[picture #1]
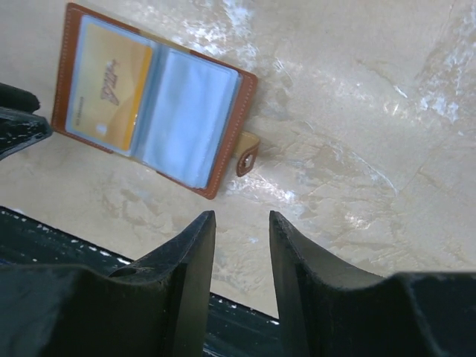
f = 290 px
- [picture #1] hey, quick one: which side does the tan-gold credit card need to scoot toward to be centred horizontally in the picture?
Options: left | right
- right
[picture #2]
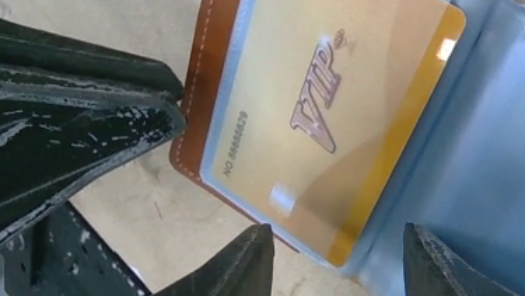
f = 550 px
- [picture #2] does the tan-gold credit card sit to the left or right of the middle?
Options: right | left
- right
